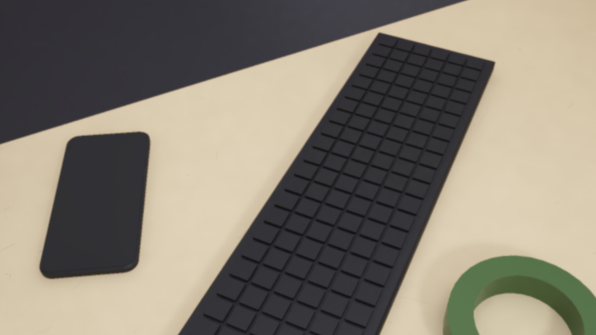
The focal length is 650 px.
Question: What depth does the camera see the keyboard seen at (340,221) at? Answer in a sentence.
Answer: It's 0.530 m away.

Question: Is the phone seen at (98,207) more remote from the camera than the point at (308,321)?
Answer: Yes

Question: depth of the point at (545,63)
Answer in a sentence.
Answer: The depth is 0.695 m.

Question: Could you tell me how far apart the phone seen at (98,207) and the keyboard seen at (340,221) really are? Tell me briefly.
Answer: Somewhere around 0.205 m.

